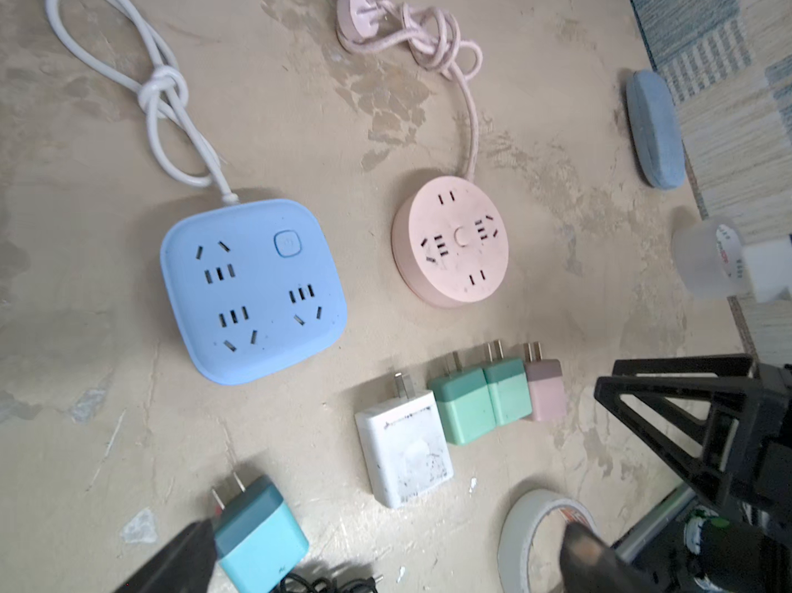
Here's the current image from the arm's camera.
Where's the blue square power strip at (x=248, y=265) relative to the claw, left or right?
left

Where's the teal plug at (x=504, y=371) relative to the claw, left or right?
right

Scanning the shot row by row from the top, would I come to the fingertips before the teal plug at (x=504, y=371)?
No.

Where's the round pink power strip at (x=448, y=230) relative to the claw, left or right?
right

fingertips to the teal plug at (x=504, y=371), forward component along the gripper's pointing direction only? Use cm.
Still 17.9 centimeters.

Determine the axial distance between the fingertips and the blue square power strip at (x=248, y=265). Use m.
The blue square power strip at (x=248, y=265): 0.147 meters.

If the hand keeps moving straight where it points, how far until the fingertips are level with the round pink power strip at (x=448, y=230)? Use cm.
22.6 centimeters along the approach axis.

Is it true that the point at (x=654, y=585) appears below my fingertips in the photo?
Yes.

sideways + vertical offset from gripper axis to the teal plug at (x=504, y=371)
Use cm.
Move the gripper 9.7 centimeters to the right and 10.6 centimeters down.

